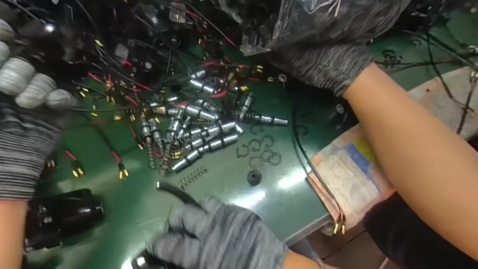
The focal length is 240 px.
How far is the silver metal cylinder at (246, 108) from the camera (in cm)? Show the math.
Endpoints: (251, 92), (239, 120)
Actual size: about 4.8 cm
Size in pixels = sqrt((251 - 239)^2 + (120 - 92)^2) = 30 px
Depth = focal length * actual size / size in pixels = 240 * 4.8 / 30 = 38.4 cm
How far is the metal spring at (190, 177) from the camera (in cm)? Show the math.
Endpoints: (179, 186), (205, 166)
Actual size: about 4.5 cm
Size in pixels = sqrt((205 - 179)^2 + (186 - 166)^2) = 33 px
Depth = focal length * actual size / size in pixels = 240 * 4.5 / 33 = 32.7 cm
